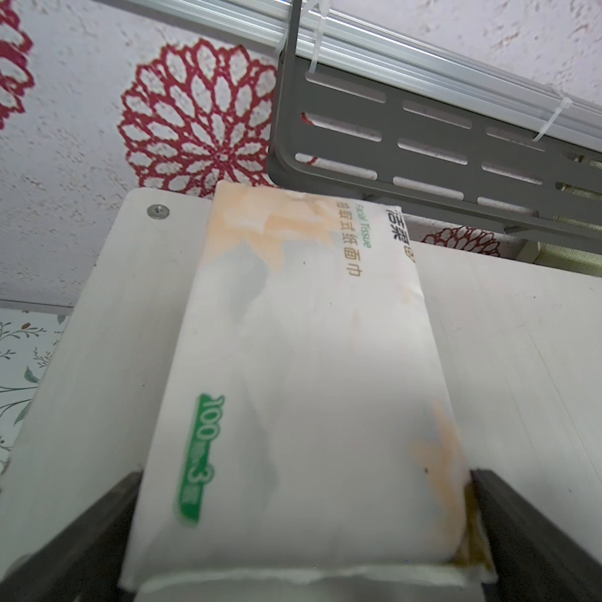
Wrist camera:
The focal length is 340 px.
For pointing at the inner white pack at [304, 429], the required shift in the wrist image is up.
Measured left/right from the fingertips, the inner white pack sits 0.4 cm to the left.
